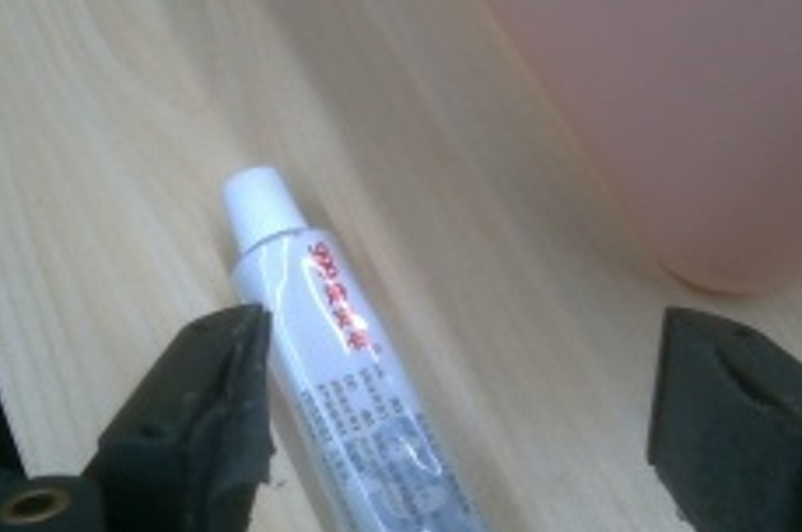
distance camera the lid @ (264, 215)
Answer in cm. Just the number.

14.4

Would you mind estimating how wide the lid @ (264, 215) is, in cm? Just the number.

1.2

